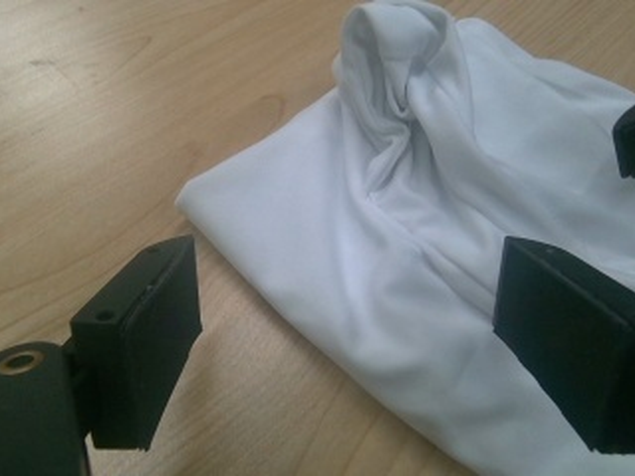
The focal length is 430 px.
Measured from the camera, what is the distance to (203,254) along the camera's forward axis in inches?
5.12

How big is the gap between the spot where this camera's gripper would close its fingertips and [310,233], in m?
0.017

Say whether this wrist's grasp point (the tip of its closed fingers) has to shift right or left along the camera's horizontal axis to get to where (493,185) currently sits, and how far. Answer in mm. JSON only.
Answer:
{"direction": "right", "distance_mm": 38}

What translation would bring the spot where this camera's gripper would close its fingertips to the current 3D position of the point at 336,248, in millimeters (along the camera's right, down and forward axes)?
(-2, -4, 8)

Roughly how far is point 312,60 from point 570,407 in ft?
0.542

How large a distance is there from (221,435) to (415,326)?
57 mm

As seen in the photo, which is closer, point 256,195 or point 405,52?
point 405,52

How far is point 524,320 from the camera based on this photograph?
0.083 m

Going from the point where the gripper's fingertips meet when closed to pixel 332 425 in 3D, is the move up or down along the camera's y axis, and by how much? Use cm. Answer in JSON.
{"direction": "down", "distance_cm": 4.3}

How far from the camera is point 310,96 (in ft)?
0.582

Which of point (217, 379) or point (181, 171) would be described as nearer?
point (217, 379)

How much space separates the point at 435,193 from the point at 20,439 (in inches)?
4.15

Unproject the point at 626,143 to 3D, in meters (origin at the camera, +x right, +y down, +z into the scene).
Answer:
(0.087, -0.026, 0.122)

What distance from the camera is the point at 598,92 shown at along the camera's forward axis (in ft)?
0.581

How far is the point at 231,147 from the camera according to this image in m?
0.159

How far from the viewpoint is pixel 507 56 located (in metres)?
0.182

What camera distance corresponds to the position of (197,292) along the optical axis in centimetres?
8.9

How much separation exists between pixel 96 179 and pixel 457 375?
0.422 ft

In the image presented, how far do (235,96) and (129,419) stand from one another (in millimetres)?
138

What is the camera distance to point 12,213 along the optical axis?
5.33 inches

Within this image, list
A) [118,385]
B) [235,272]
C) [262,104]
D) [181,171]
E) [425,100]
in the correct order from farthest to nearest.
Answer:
[262,104]
[181,171]
[235,272]
[425,100]
[118,385]

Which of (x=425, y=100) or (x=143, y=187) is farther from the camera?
(x=143, y=187)

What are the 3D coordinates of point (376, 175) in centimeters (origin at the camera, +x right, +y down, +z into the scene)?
(1.7, -1.8, 12.6)

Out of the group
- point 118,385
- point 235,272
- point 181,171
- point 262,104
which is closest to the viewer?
point 118,385

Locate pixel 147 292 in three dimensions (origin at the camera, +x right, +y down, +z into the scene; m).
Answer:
(-0.028, 0.009, 0.070)

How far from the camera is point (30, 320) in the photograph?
120 millimetres

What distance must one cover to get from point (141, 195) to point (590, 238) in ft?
0.478
